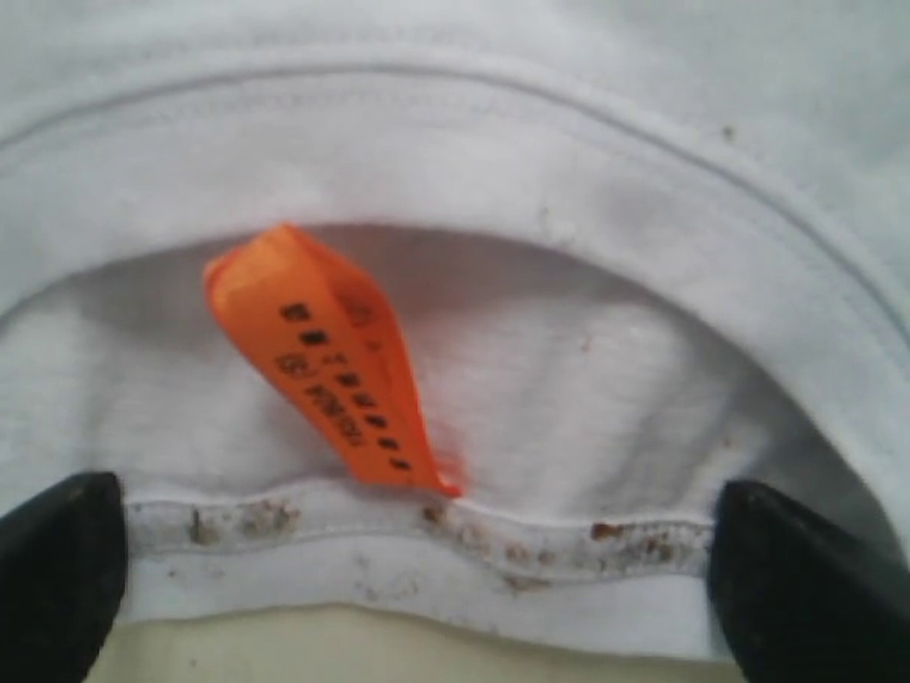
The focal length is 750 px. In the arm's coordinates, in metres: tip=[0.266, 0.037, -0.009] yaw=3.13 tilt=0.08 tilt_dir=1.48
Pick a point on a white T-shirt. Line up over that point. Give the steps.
White T-shirt: pixel (624, 212)
Going straight down, the gripper lands at: (429, 532)
Offset right in the image: about 0.021 m
Offset up in the image: about 0.055 m
Image right, in the arm's axes = (cos(yaw), sin(yaw)) = (cos(3.13), sin(3.13)) = (-1.000, 0.012)
Image up, in the arm's axes = (-sin(yaw), cos(yaw)) = (-0.012, -1.000)
Move = offset right * image right + offset up * image up = 0.021 * (-1.000, 0.012) + 0.055 * (-0.012, -1.000) = (-0.022, -0.055) m
New position = tip + move = (0.266, 0.037) + (-0.022, -0.055) = (0.244, -0.018) m
Distance to move = sqrt((-0.022)^2 + (-0.055)^2) = 0.059 m
Lined up already (within 0.02 m)? 0.059 >= 0.02, so no
